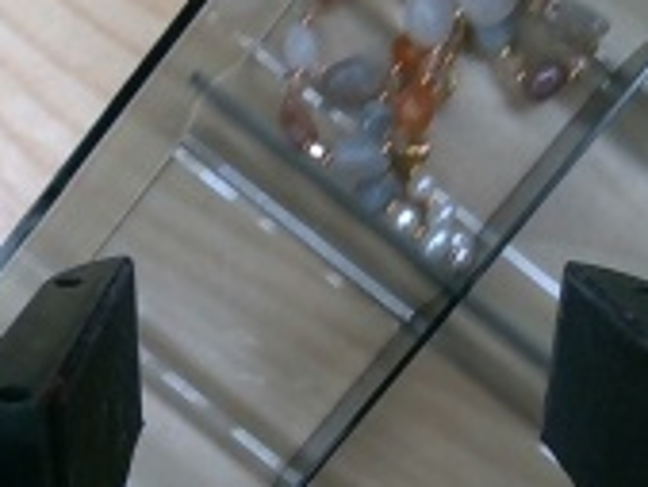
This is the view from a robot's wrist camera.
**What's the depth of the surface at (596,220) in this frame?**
Its depth is about 16.6 cm.

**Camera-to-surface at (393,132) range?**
The camera is 16.6 cm from the surface at (393,132).

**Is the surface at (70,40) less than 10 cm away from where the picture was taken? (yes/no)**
No

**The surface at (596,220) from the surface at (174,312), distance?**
Looks like 8.6 cm.

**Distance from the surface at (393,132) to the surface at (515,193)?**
About 2.7 cm.

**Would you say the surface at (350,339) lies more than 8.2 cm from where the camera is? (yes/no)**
Yes

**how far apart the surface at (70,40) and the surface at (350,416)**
Approximately 9.6 cm.

